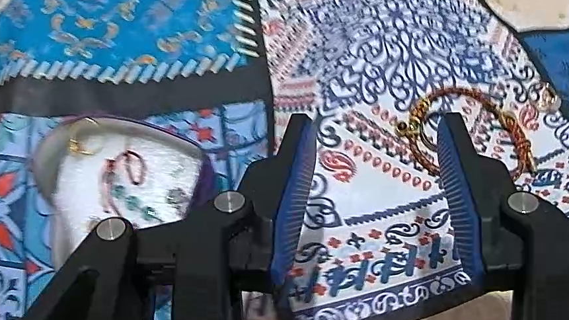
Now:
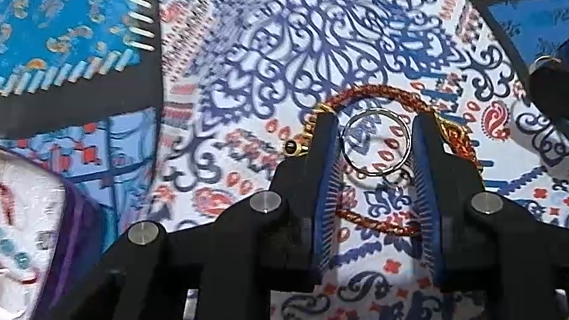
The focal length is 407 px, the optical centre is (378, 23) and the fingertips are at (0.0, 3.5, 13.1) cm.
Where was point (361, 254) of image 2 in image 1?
[439, 198]
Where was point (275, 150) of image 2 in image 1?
[378, 126]
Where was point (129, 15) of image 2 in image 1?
[235, 26]
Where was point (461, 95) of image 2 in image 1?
[505, 98]
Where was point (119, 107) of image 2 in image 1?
[233, 97]
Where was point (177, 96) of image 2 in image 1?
[286, 91]
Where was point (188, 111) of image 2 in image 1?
[308, 99]
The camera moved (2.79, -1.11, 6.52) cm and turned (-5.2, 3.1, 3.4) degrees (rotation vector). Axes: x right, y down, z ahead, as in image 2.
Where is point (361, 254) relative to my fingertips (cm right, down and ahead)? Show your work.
In image 1: (439, 198)
Lens distortion: too large to triangulate
Estimated depth ≈ 11.3 cm
Right of the camera ≈ -0.5 cm
Down from the camera ≈ 7.3 cm
From the fingertips = (right, down, depth) − fingertips = (-0.5, 7.3, 11.3) − (0.0, 3.5, 13.1) = (-0.5, 3.8, -1.8) cm
Between the fingers? no
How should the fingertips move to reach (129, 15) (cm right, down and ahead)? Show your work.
In image 1: (235, 26)
Lens distortion: too large to triangulate
Estimated depth ≈ 20.4 cm
Right of the camera ≈ -14.4 cm
Down from the camera ≈ -0.5 cm
From the fingertips = (right, down, depth) − fingertips = (-14.4, -0.5, 20.4) − (0.0, 3.5, 13.1) = (-14.4, -4.0, 7.3) cm
Between the fingers? no
